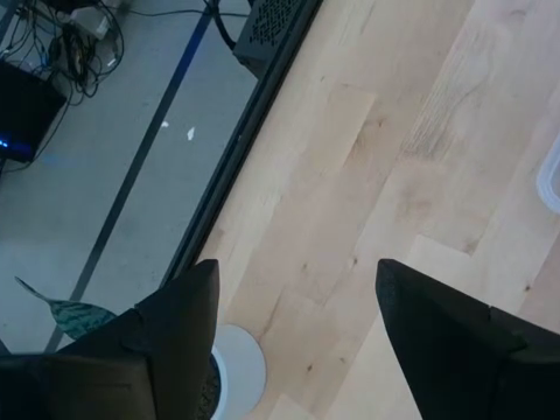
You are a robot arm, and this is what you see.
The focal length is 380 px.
Of the surface at (x=249, y=294) and the surface at (x=111, y=21), the one in front from the camera's view is the surface at (x=249, y=294).
Of the surface at (x=355, y=118) and the surface at (x=522, y=92), the one in front from the camera's view is the surface at (x=522, y=92).
Of the surface at (x=543, y=317) and the surface at (x=116, y=249), the one in front from the camera's view is the surface at (x=543, y=317).
The actual distance between the surface at (x=543, y=317) and the surface at (x=249, y=294) is close to 26.3 centimetres.
As the crow flies, the surface at (x=278, y=46) to the surface at (x=116, y=249) is 155.3 centimetres.
